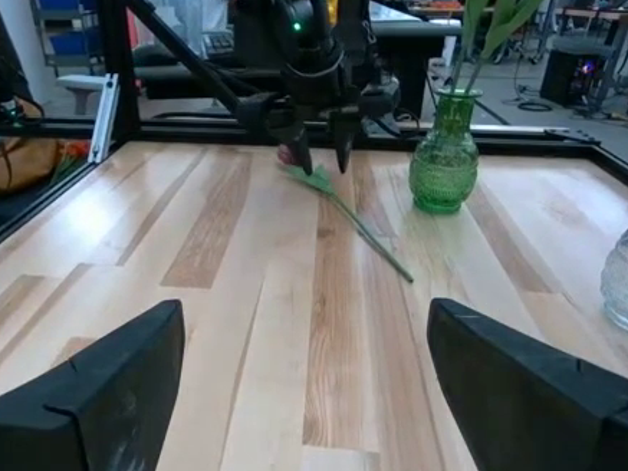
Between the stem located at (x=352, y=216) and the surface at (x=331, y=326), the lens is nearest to the surface at (x=331, y=326).
